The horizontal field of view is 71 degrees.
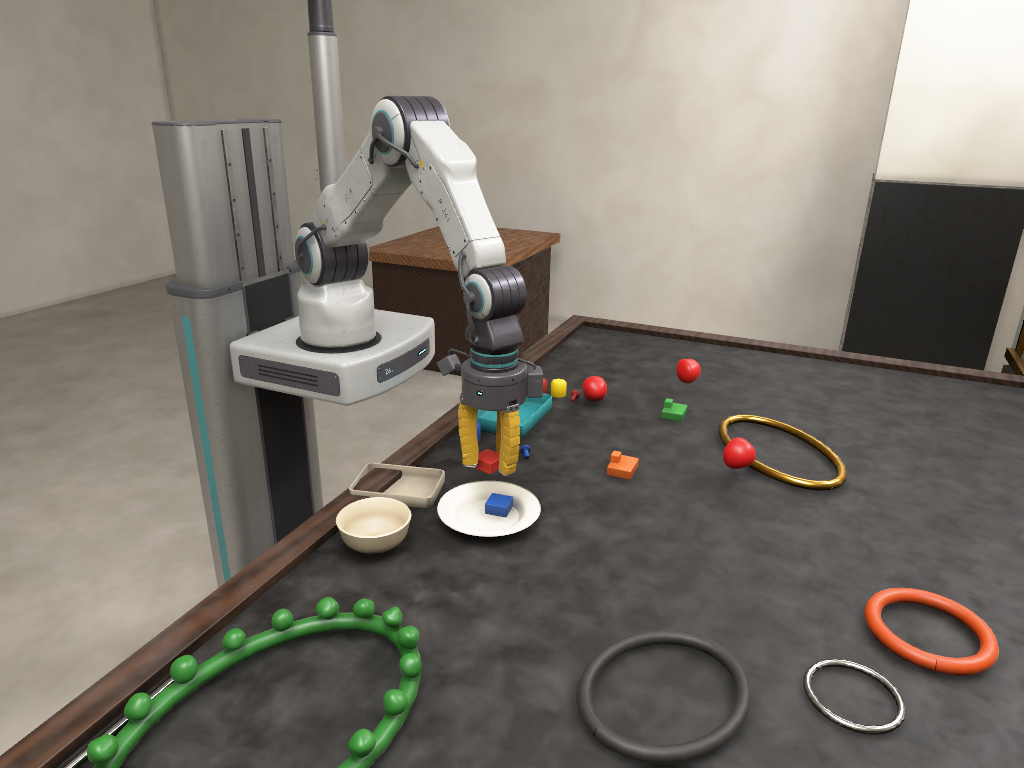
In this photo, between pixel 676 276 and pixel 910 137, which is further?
pixel 676 276

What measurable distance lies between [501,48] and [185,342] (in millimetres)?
3468

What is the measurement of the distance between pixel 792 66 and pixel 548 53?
4.314 feet

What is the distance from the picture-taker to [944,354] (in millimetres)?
3330

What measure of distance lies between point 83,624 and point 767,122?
12.014 feet

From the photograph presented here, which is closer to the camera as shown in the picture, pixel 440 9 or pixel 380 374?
pixel 380 374

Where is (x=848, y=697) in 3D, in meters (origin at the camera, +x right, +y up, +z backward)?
(0.350, -0.326, -0.747)

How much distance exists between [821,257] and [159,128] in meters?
3.50

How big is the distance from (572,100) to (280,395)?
3219 mm

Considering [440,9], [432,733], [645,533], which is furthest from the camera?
[440,9]

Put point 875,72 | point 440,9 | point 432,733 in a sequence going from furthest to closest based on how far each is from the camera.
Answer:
point 440,9 > point 875,72 > point 432,733

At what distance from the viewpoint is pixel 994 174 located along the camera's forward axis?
3.10 m

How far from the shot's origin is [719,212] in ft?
13.05

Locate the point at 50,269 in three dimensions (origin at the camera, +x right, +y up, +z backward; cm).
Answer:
(-300.5, 74.6, -467.7)

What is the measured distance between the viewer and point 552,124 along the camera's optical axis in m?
4.19

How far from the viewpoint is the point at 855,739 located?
69.8 centimetres

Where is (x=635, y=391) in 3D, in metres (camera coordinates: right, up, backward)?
(0.260, -0.016, -1.511)

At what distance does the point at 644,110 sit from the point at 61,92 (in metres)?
3.65

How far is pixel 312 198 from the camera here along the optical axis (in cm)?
505.0

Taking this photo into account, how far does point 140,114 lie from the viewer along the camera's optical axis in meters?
5.09

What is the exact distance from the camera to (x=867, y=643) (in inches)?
32.34

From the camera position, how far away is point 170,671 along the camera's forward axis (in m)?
0.72

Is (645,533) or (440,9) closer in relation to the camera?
(645,533)
